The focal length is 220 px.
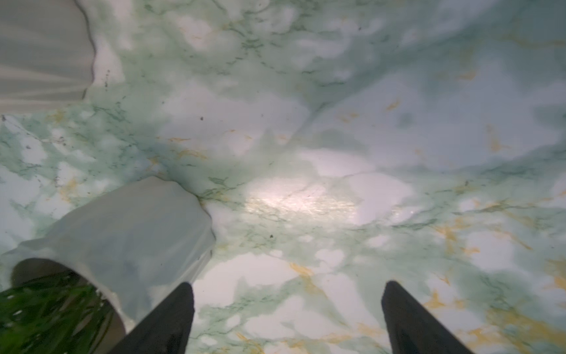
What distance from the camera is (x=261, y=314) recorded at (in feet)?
0.678

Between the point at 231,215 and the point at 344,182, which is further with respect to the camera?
the point at 231,215

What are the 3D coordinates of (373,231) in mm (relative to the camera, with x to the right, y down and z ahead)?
(66, 37, 162)

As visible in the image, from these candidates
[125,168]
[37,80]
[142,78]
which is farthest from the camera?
[125,168]

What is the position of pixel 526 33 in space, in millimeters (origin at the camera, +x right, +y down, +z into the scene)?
(126, -70, 112)

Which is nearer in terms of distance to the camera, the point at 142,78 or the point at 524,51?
the point at 524,51

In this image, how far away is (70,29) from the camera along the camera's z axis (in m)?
0.135

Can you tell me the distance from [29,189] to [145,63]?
0.173 metres

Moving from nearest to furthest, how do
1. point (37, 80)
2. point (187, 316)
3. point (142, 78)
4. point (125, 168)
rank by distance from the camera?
point (187, 316) → point (37, 80) → point (142, 78) → point (125, 168)

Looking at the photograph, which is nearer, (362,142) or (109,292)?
(109,292)

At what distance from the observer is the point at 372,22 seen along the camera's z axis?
12.2cm

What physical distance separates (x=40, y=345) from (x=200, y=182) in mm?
112

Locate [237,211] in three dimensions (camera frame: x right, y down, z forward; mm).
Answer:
(-36, 25, 177)

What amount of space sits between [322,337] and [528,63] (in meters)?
0.229

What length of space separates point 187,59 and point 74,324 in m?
0.161

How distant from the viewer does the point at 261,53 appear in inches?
5.40

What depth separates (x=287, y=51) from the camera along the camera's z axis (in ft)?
0.441

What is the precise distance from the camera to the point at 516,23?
11.1cm

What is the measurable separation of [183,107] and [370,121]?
12.9 centimetres

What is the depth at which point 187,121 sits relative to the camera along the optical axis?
0.161 m

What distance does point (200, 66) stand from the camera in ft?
0.481

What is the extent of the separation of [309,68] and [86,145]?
0.191 m

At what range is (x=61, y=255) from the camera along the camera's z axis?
108 mm
